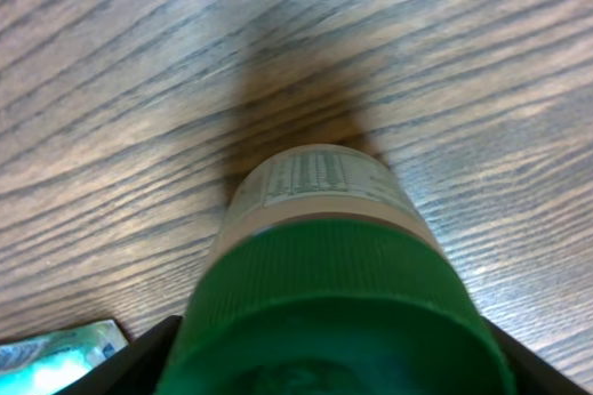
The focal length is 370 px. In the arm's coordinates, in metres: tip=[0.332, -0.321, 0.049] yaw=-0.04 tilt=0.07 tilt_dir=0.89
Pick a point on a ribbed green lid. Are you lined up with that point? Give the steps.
Ribbed green lid: pixel (334, 324)
Where the gripper would land: (308, 238)
Offset right in the image ~ 0.002 m
Offset up in the image ~ 0.029 m, ignoring height (the point only appears below the landing spot because of the viewpoint)
Image right, in the arm's axes = (cos(yaw), sin(yaw)) = (cos(-0.04), sin(-0.04)) = (0.999, -0.040)
Image up, in the arm's axes = (-sin(yaw), cos(yaw)) = (0.040, 0.999)
Move = offset right * image right + offset up * image up = 0.002 * (0.999, -0.040) + 0.029 * (0.040, 0.999) = (0.003, 0.029) m
New position = tip + move = (0.332, -0.321) + (0.003, 0.029) = (0.335, -0.292) m
Length of the move = sqrt(0.003**2 + 0.029**2) = 0.029 m
Lined up (within 0.02 m)? 0.029 >= 0.02, so no
